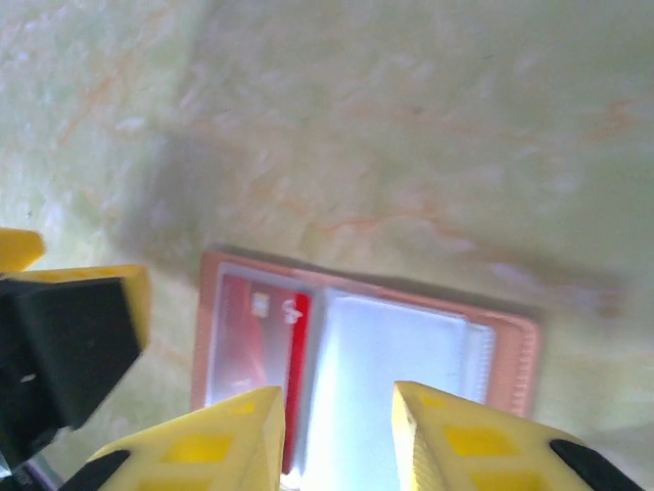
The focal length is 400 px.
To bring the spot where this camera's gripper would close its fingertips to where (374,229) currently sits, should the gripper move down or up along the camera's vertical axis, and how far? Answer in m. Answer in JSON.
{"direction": "up", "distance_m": 0.043}

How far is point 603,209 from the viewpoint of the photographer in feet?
0.41

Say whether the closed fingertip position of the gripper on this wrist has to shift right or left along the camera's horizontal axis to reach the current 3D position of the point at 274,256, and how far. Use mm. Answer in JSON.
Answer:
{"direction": "left", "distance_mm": 29}

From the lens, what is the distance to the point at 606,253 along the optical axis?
0.13 meters

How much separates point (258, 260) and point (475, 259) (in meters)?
0.10

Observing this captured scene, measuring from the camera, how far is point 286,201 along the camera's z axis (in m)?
0.19

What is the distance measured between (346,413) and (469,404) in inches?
4.24

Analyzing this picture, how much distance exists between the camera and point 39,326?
130 millimetres

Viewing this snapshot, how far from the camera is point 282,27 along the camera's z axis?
18.8 cm

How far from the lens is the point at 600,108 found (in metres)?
0.13

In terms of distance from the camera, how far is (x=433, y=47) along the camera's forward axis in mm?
152

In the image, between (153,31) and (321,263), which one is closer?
(321,263)

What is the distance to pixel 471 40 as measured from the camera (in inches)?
5.72

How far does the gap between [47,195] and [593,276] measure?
35.3 centimetres

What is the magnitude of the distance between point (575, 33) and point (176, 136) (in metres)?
0.20

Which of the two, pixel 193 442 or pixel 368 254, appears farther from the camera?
pixel 368 254

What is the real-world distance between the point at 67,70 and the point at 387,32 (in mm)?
250

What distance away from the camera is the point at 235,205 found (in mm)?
205

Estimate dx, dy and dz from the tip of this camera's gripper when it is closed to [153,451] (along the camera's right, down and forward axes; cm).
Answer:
(-3.0, -0.3, -2.9)

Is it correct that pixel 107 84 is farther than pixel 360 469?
Yes

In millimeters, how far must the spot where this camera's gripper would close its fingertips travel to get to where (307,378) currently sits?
93

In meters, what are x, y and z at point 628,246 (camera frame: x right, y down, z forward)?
(0.093, 0.000, 0.123)

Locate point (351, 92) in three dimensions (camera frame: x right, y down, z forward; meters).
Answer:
(0.009, -0.066, 0.171)

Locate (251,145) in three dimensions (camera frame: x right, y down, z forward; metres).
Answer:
(-0.039, -0.050, 0.199)

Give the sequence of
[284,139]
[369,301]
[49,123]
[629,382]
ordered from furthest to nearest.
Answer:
[49,123], [284,139], [369,301], [629,382]

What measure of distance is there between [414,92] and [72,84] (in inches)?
10.19

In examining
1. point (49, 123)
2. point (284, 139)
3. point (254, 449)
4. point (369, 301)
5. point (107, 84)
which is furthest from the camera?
point (49, 123)
